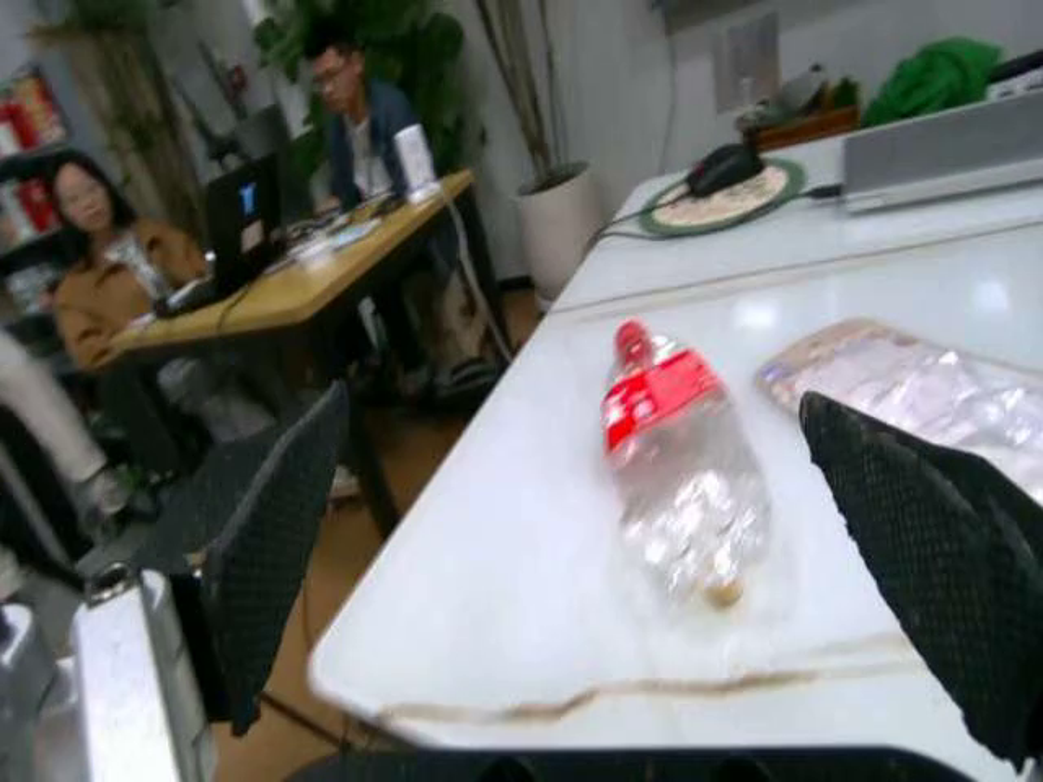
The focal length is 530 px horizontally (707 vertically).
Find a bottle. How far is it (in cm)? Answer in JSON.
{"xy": [690, 481], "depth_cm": 32.1}
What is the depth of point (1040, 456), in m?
0.283
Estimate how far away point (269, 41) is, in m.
2.456
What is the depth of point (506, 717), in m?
0.279
